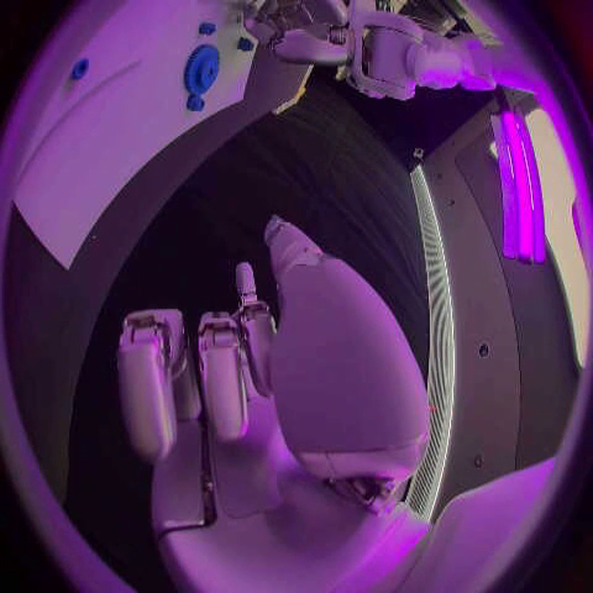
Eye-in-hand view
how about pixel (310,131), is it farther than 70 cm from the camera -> yes
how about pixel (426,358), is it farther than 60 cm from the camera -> yes
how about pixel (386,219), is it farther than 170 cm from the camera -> no
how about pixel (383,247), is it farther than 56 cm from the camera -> yes
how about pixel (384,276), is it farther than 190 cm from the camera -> no
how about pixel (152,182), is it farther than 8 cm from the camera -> yes
